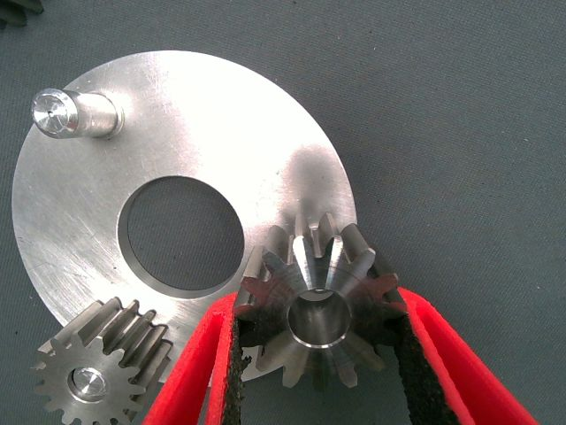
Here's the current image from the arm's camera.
Width-wise, the bare pin at (66, 116) comes in at 1.5 centimetres.
The actual distance between the bare pin at (66, 116) and the seated gear at (97, 376) is close to 9.1 centimetres.
The overall length of the bare pin at (66, 116) works out to 2.9 centimetres.
